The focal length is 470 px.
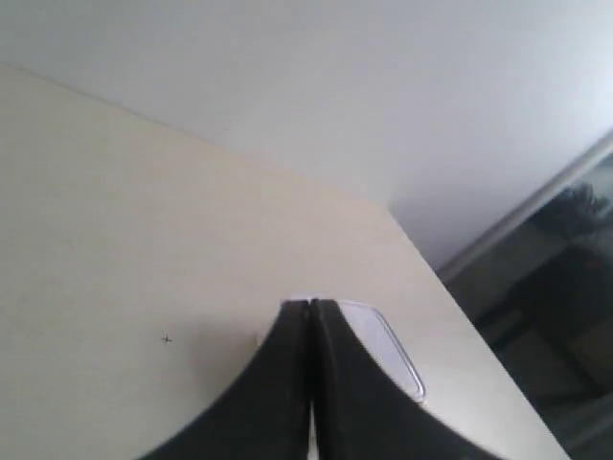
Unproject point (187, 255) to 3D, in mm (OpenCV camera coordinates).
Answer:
(-134, 53, 538)

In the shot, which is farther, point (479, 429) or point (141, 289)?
point (479, 429)

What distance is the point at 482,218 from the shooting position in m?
1.357

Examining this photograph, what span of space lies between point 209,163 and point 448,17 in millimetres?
456

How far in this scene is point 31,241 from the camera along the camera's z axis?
417 millimetres

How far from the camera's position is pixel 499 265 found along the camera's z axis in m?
2.010

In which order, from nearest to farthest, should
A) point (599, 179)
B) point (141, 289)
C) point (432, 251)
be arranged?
point (141, 289) → point (432, 251) → point (599, 179)

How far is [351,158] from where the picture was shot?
3.123ft

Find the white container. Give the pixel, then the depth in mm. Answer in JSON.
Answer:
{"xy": [388, 350], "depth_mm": 516}

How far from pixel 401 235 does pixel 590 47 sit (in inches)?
21.18

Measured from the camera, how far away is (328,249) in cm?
77.7

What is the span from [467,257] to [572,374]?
1.018m

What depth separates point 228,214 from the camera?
2.160ft

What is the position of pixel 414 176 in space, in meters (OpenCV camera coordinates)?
(0.251, -0.073, 1.080)

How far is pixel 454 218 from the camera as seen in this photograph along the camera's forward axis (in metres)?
1.294

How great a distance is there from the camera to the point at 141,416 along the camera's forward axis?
1.206 ft

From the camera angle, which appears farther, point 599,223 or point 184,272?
point 599,223

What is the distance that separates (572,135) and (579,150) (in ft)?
0.333
